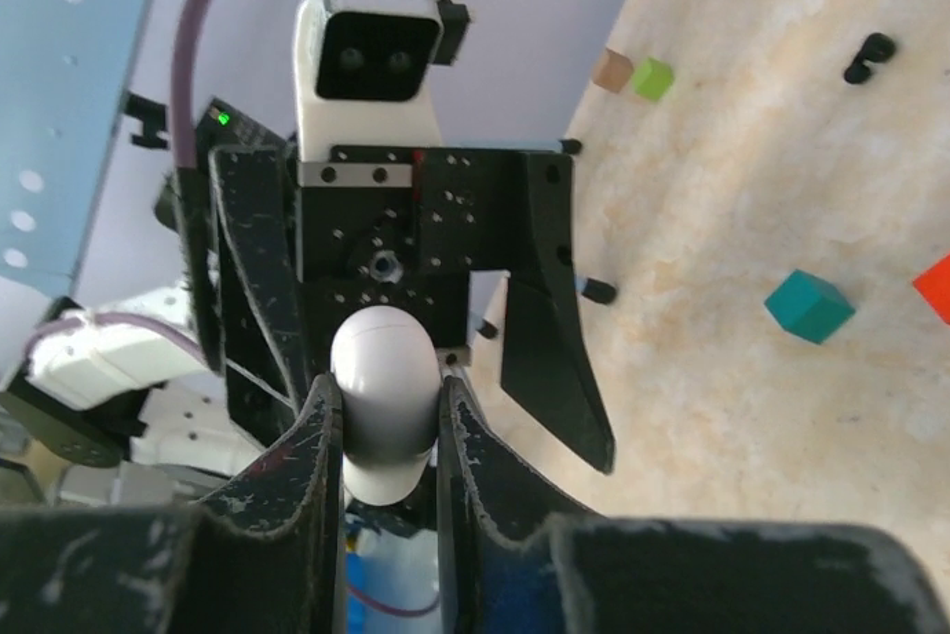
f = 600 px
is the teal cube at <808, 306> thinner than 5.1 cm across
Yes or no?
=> Yes.
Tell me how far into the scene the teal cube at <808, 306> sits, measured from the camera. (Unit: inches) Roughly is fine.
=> 12
